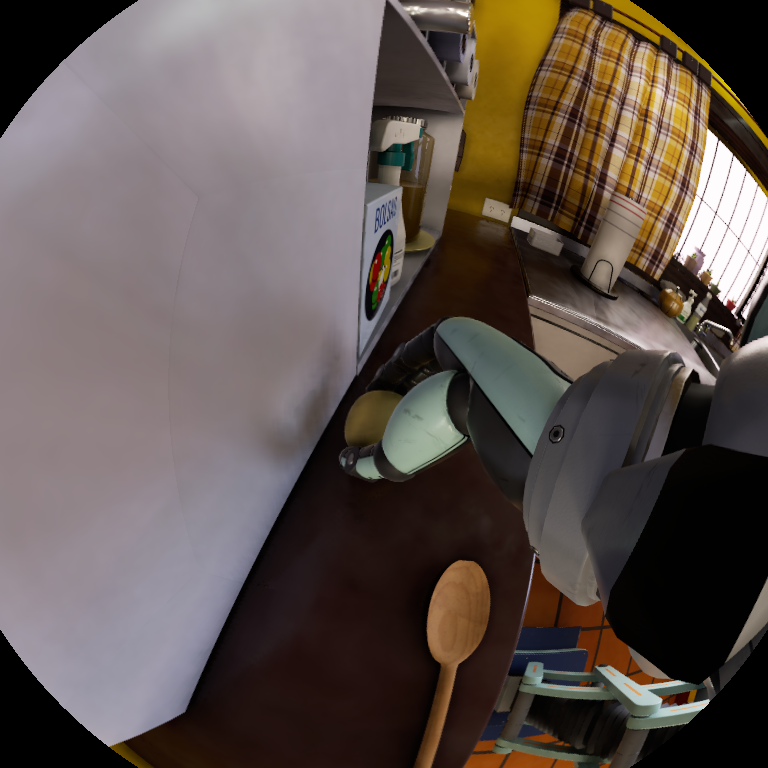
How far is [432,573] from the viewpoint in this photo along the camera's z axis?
0.549ft

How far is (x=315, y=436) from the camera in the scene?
214mm

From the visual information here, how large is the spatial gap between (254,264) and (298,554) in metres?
0.188

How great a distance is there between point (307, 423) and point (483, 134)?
3.597 feet

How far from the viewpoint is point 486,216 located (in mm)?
876

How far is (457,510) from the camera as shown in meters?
0.202

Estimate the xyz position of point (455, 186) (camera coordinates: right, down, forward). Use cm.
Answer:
(27.1, -74.9, 83.0)

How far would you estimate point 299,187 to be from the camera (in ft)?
0.293

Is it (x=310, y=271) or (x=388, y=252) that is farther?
(x=388, y=252)

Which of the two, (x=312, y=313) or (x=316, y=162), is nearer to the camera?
(x=316, y=162)

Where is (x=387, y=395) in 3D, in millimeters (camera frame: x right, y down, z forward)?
(2, 8, 182)

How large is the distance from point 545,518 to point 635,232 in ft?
2.771

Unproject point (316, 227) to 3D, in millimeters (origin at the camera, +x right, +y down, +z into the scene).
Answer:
(-33, -76, 115)

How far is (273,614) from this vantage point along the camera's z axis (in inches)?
5.28

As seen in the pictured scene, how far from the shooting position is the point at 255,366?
110 mm

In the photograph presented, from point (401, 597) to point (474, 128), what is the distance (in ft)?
3.941

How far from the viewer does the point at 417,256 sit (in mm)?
476

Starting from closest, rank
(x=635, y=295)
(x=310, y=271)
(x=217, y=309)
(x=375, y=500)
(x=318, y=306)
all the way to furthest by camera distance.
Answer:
(x=217, y=309)
(x=310, y=271)
(x=318, y=306)
(x=375, y=500)
(x=635, y=295)

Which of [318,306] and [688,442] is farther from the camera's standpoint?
[318,306]

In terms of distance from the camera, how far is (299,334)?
139 mm

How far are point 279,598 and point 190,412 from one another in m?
0.157

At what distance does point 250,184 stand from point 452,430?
107 millimetres

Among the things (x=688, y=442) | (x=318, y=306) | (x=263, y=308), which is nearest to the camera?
(x=688, y=442)
